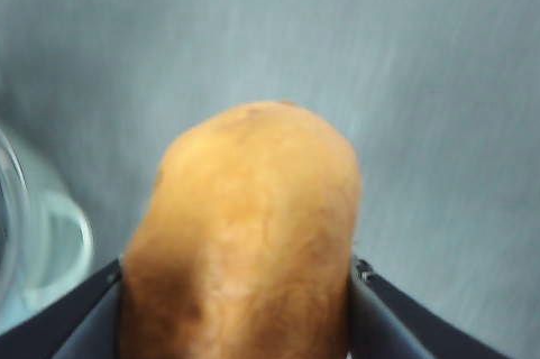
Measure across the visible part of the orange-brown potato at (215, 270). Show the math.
True size ~ 5.1 cm
Edge pixels: (121, 263), (346, 282)
Size in pixels = sqrt((346 - 121)**2 + (282 - 263)**2) = 226 px
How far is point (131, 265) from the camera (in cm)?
11.1
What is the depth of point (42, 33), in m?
0.518
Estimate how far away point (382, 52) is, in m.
0.512
